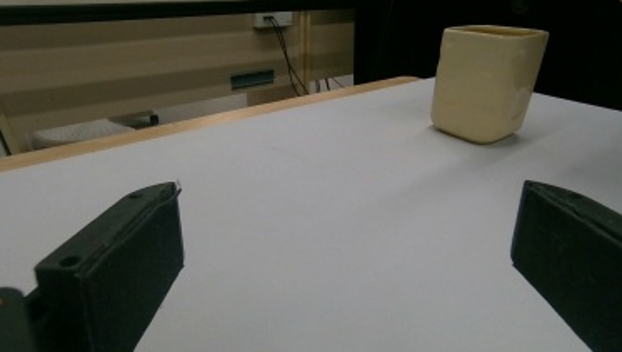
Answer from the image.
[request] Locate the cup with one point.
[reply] column 487, row 80
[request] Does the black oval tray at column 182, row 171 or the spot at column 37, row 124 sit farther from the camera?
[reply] Not found.
